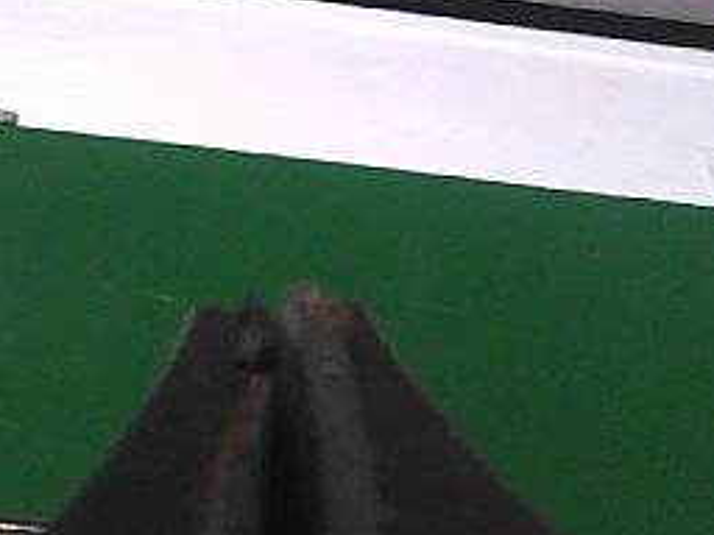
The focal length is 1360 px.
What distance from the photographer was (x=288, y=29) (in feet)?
2.064

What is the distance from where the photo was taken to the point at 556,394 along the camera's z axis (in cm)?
41.1

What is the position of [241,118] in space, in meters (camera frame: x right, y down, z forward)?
(-0.049, -0.063, 0.577)

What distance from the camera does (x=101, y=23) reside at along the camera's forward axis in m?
0.606

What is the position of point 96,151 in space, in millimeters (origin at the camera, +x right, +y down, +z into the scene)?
(-86, -38, 447)

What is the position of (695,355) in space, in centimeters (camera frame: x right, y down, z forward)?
(10.2, 2.6, 43.2)

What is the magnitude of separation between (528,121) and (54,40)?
0.214 meters

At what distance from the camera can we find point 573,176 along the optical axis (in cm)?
59.0

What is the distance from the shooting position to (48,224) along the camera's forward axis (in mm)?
422

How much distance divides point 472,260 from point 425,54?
0.214 m

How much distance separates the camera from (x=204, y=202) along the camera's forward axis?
1.446 ft

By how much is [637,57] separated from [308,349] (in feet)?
1.899

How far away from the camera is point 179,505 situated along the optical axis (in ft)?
0.279

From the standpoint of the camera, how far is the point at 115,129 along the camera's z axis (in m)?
0.559

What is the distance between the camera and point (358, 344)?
11.1cm
